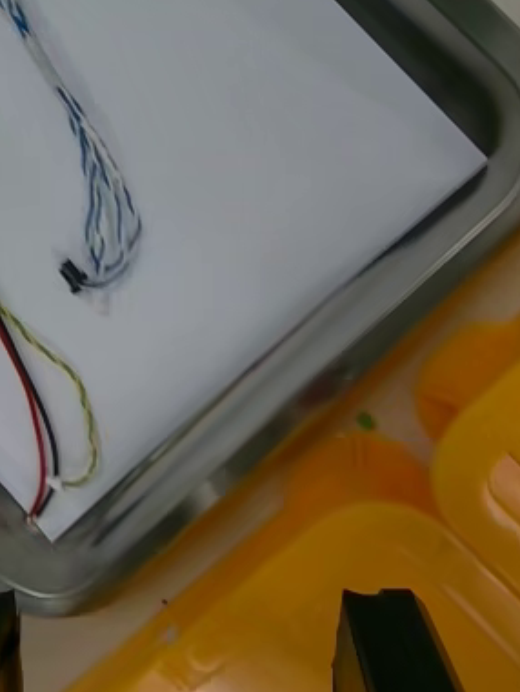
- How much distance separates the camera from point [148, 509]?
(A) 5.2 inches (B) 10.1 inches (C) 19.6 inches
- B
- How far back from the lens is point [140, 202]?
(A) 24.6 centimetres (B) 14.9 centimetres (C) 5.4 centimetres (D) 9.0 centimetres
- A
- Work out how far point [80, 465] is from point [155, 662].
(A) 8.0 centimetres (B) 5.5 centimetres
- A
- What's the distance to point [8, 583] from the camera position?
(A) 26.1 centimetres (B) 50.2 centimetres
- A
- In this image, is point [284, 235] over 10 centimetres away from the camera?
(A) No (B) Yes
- B
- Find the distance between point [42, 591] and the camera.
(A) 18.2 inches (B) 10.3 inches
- B
